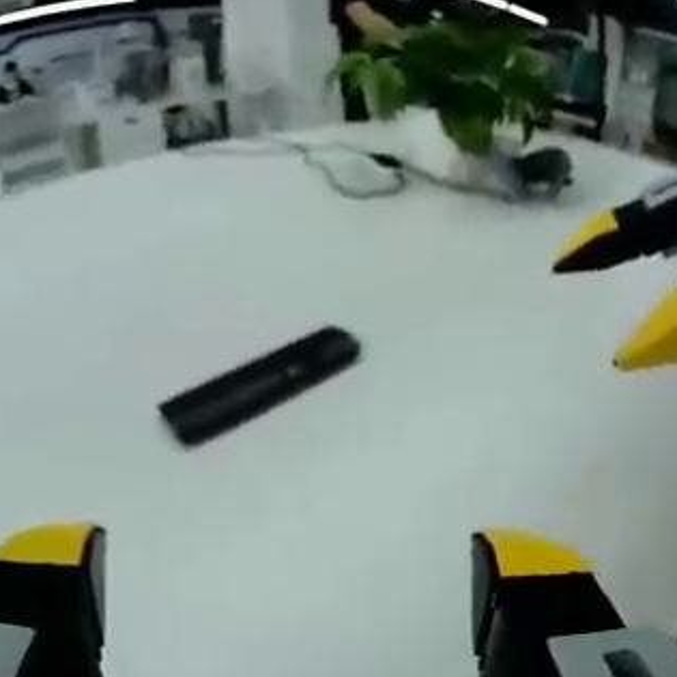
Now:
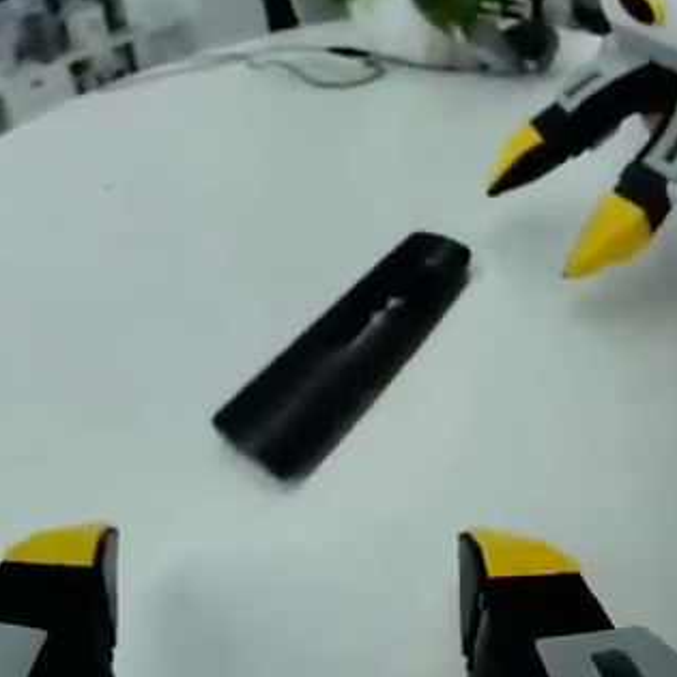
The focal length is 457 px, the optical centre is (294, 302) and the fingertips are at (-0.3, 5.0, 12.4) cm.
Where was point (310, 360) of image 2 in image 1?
[226, 391]
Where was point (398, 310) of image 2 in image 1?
[295, 377]
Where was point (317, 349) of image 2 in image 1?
[233, 386]
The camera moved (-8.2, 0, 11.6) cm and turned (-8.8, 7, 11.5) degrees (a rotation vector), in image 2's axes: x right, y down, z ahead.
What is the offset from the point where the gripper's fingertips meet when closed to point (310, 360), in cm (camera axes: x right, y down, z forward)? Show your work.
Match in image 1: (226, 391)
Lens distortion: small
With the camera's turn undone = (226, 391) rotated by (8.8, -7, -11.5) degrees = (182, 339)
Shift in x = 182 - 310 = -128 px
Pixels from centre = 182 - 294 = -112 px
Depth = (focal length × move right - pixels from centre × move ahead) / shift = (457 × (-8.2) - (-112) × 11.6) / (-128) = (-3747.4 - (-1299.2)) / (-128) = -2448.2 / (-128) = 19.1 cm
Right of the camera = (x - centre x) × depth / focal length = (310 - 294) × 19.1 / 457 = 0.7 cm
Down from the camera = (y - centre y) × depth / focal length = (360 - 302) × 19.1 / 457 = 2.4 cm
From the fingertips = (right, down, depth) - fingertips = (0.7, 2.4, 19.1) - (-0.3, 5.0, 12.4) = (1.0, -2.6, 6.7) cm
Is that point where the fingertips would close? no
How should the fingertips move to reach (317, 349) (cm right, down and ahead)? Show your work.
Match in image 1: (233, 386)
Lens distortion: small
With the camera's turn undone = (233, 386) rotated by (8.8, -7, -11.5) degrees = (188, 332)
Shift in x = 188 - 317 = -129 px
Pixels from centre = 188 - 294 = -106 px
Depth = (focal length × move right - pixels from centre × move ahead) / shift = (457 × (-8.2) - (-106) × 11.6) / (-129) = (-3747.4 - (-1229.6)) / (-129) = -2517.8 / (-129) = 19.5 cm
Right of the camera = (x - centre x) × depth / focal length = (317 - 294) × 19.5 / 457 = 1.0 cm
Down from the camera = (y - centre y) × depth / focal length = (349 - 302) × 19.5 / 457 = 2.0 cm
From the fingertips = (right, down, depth) - fingertips = (1.0, 2.0, 19.5) - (-0.3, 5.0, 12.4) = (1.3, -3.0, 7.1) cm
Is that point where the fingertips would close? no
